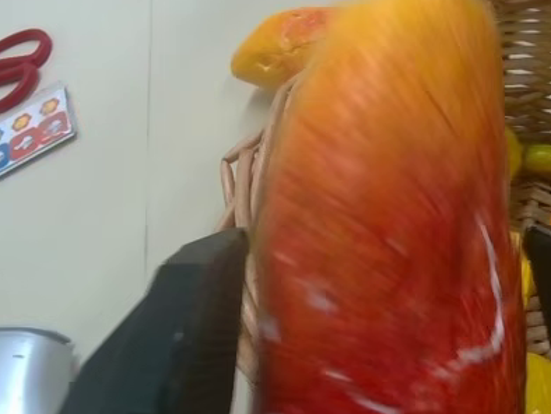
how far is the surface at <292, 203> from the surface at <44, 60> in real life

Roughly 48 centimetres.

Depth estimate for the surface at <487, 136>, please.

9 centimetres.

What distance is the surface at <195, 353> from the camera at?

It's about 7 centimetres away.

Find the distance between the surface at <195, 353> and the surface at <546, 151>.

Straight line: 21 centimetres.

